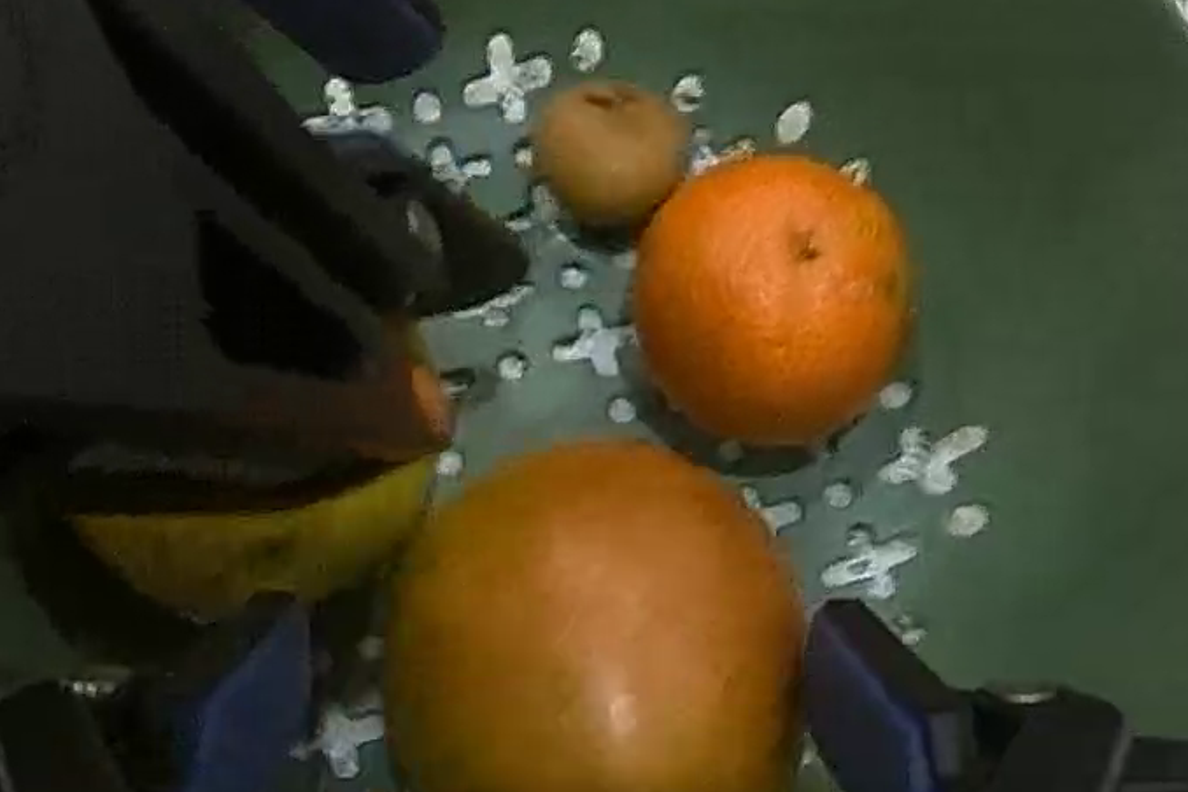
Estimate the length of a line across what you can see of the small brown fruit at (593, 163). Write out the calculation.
True size ≈ 2.7 cm
Endpoints: (557, 208), (653, 91)
Size in the image = √((653 − 557)² + (208 − 91)²) = 151 px
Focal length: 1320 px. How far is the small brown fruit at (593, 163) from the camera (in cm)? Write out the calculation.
Distance from the camera = focal length × true size / size in the image = 1320 × 2.7 / 151 = 23.6 cm
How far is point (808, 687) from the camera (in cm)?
13.1
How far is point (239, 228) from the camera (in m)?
0.098
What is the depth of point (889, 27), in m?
0.216
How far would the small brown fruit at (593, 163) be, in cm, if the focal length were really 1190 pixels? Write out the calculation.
Distance from the camera = focal length × true size / size in the image = 1190 × 2.7 / 151 = 21.3 cm
